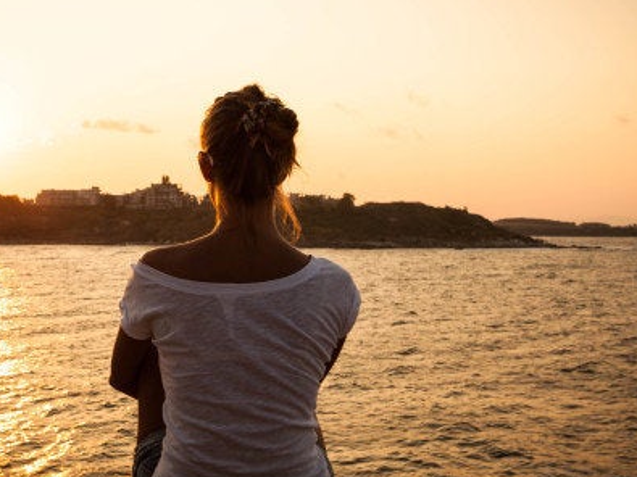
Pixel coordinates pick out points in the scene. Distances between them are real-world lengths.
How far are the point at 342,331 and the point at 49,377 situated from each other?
13.5m

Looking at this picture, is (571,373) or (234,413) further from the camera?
(571,373)

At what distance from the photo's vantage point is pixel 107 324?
2339 cm

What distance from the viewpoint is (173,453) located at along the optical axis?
243 centimetres

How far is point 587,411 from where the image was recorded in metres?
13.5

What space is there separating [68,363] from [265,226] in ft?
49.9

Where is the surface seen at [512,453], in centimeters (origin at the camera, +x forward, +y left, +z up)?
(1068, -266, -298)

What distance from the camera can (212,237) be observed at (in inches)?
94.4

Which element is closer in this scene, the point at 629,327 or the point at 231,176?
the point at 231,176

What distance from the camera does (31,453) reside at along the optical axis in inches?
380

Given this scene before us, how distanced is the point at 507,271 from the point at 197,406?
222ft

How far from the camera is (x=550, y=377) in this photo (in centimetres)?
1676

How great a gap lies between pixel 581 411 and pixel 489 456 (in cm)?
374

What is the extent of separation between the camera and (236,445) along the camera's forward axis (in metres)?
2.41

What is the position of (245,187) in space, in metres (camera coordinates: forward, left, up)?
(2.48, 0.24, 0.17)

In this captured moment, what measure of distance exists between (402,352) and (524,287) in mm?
29988

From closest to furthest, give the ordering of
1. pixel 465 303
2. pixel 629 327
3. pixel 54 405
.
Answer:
1. pixel 54 405
2. pixel 629 327
3. pixel 465 303

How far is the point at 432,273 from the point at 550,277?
896 centimetres

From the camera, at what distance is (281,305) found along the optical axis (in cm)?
238

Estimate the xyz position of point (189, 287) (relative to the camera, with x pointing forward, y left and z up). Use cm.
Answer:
(229, 40, -15)

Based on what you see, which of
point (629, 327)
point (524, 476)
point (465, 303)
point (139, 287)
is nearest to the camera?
point (139, 287)

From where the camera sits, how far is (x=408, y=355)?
1920cm

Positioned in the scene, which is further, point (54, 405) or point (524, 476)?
point (54, 405)
